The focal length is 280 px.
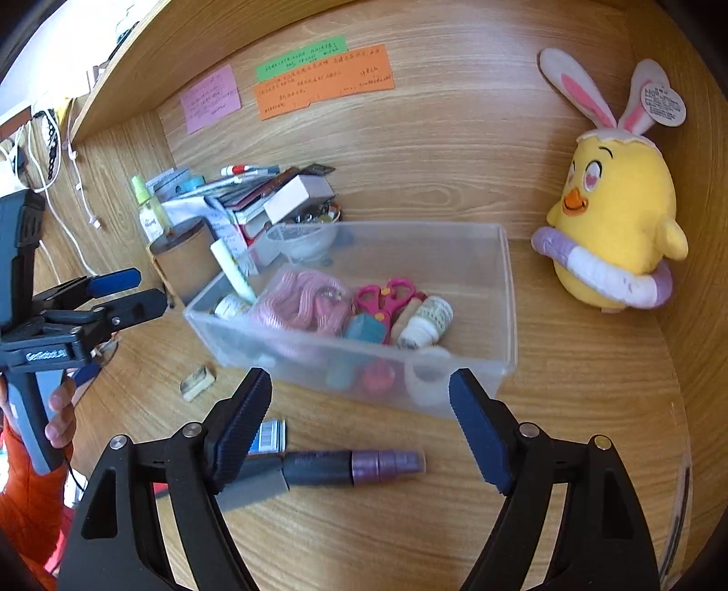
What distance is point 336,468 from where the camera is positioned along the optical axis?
0.150 metres

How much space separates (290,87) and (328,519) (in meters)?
0.476

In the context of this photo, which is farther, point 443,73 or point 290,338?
point 443,73

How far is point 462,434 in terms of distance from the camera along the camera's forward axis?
6.73 inches

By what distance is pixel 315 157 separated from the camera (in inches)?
14.54

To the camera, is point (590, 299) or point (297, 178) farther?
point (297, 178)

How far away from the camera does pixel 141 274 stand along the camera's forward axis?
1.414ft

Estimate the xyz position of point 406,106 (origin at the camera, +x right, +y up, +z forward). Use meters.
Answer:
(0.058, 0.239, 0.281)

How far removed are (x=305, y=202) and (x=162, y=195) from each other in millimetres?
281

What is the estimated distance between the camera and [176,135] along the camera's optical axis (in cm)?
40.4

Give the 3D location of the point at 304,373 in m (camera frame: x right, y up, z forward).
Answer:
(-0.042, -0.055, 0.209)

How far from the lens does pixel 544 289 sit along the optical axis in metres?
0.257

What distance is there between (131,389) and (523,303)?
474 mm

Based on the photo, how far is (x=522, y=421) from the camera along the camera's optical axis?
6.48 inches

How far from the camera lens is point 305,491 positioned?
16.0 centimetres

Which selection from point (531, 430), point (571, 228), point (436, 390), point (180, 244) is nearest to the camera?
point (531, 430)

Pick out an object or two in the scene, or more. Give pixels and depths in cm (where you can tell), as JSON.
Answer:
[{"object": "wood-grain desk", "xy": [569, 364], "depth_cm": 18.4}, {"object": "yellow plush chick", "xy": [614, 227]}]

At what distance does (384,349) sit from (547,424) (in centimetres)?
13.6
